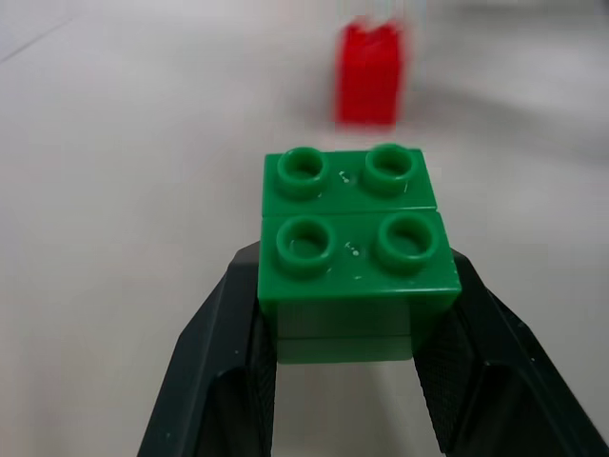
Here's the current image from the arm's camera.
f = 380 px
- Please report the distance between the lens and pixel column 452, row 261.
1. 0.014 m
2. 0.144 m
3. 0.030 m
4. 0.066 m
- 4
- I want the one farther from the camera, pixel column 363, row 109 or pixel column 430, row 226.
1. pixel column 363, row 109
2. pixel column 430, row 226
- 1
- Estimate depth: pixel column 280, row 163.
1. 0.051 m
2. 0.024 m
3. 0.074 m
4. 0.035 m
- 3
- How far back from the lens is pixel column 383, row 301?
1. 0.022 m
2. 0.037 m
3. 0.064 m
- 3
